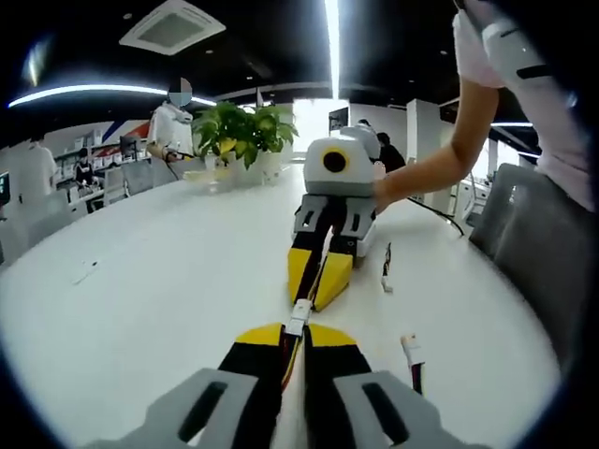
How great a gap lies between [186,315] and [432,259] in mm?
274

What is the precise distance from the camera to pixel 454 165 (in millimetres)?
249

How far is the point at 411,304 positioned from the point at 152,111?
666.5 cm

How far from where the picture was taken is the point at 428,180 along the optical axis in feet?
0.87

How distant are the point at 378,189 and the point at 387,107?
5.89 m

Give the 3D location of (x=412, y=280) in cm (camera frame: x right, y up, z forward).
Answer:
(11.7, -4.9, 17.4)

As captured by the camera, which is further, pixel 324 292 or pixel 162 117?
pixel 162 117

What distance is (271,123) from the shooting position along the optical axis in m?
0.57

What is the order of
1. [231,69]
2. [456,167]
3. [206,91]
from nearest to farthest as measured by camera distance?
[456,167] < [231,69] < [206,91]

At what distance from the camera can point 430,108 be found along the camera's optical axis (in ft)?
11.03

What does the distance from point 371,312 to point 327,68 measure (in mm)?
4852

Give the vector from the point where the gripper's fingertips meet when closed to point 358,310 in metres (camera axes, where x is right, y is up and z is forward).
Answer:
(0.051, -0.011, 0.019)

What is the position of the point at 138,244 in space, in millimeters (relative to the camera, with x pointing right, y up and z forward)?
(-259, -20, 241)

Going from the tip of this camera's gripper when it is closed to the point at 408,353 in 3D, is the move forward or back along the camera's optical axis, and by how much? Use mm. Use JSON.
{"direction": "back", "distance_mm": 26}

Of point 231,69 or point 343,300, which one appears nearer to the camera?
point 343,300

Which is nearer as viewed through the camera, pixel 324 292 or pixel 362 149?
pixel 324 292

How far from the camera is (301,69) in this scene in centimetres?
335.6

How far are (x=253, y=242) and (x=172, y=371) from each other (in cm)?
19.2

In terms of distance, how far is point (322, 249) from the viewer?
189mm

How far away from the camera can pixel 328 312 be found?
142mm

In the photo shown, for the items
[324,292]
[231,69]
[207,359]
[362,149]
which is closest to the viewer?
[207,359]

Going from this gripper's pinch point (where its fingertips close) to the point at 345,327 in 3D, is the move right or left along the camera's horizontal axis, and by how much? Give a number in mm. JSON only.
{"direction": "right", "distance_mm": 37}

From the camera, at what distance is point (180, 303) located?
0.14 m

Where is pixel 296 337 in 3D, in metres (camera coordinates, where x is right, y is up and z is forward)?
(-0.001, -0.066, 0.111)

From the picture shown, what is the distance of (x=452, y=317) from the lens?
11.8cm

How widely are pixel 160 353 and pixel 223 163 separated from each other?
62.7cm

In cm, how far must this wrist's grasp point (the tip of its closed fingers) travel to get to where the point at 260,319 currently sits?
3.1
